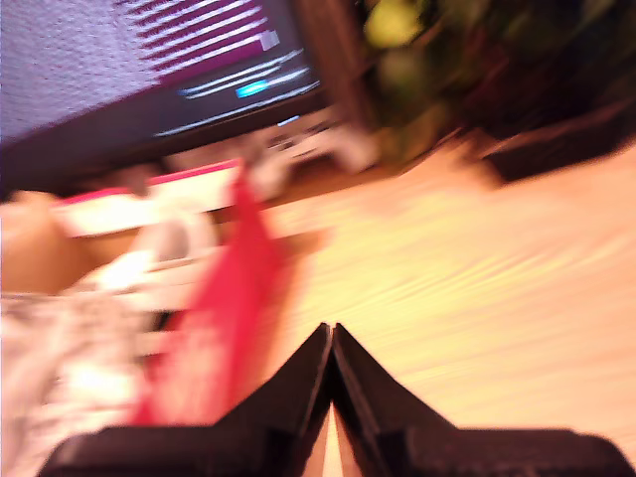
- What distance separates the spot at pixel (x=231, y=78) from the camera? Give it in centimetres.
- about 43.0 cm
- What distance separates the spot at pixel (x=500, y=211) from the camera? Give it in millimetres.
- about 386 mm
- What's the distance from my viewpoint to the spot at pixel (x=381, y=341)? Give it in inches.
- about 12.1 in
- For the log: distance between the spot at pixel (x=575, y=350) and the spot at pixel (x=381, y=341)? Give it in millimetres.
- about 116 mm
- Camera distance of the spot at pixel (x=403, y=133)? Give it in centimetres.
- about 49.0 cm
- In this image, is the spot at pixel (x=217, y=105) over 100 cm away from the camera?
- no
